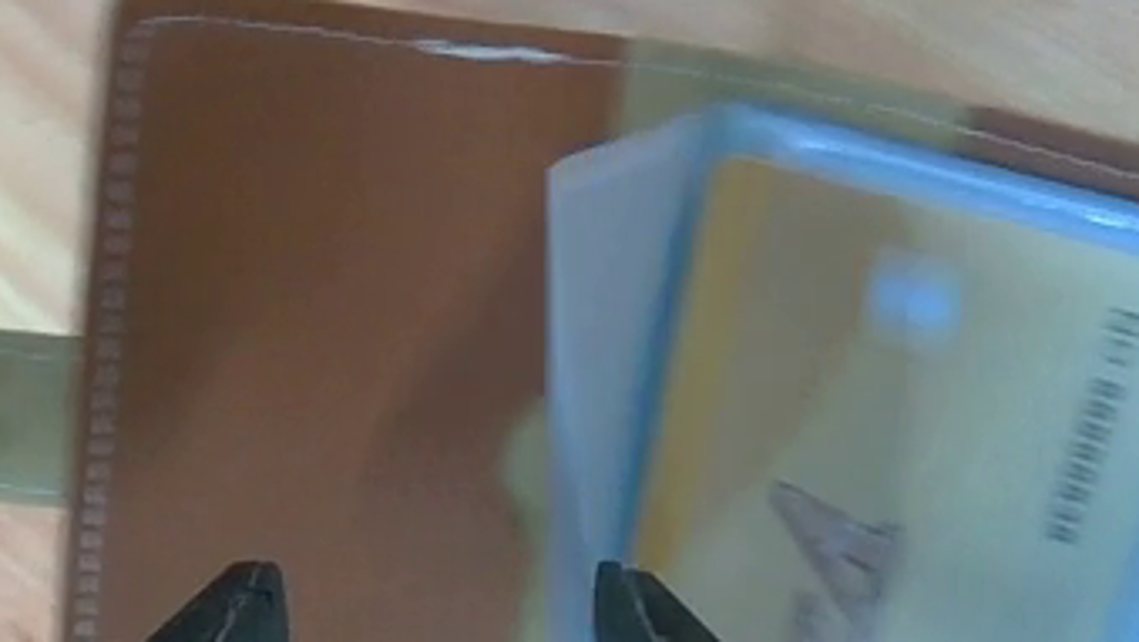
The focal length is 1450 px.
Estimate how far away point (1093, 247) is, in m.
0.14
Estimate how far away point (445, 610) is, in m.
0.19
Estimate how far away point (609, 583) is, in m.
0.14
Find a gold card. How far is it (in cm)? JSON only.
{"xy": [939, 361], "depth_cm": 15.2}
